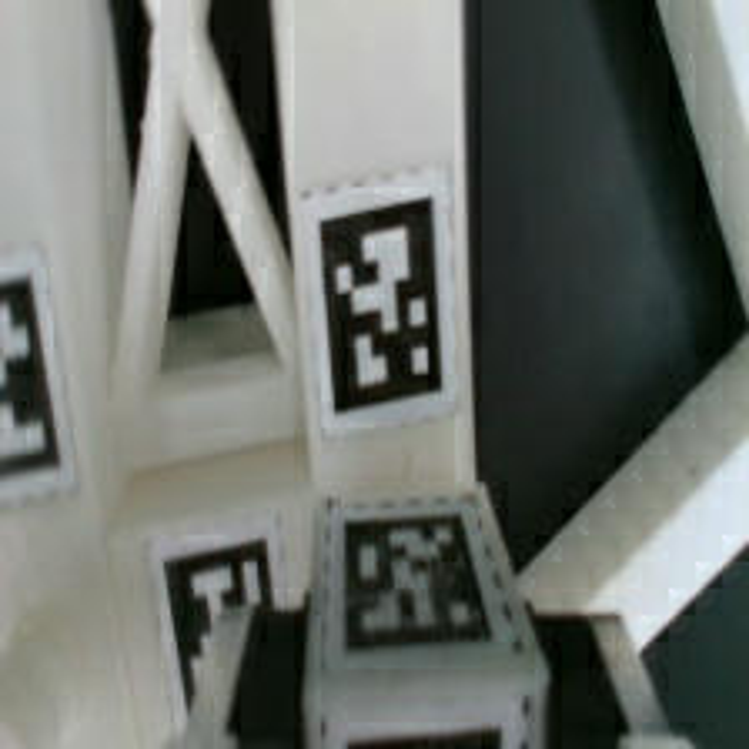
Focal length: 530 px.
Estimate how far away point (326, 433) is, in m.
0.096
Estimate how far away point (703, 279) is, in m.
0.192
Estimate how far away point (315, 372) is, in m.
0.094
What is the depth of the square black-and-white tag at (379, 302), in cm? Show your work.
True span ≈ 2.4 cm
Edges: (311, 307), (451, 298)
Span in the image = √((451 - 311)² + (307 - 298)²) = 140 px
Depth = focal length · true span / span in the image = 530 · 2.4 / 140 = 9.1 cm
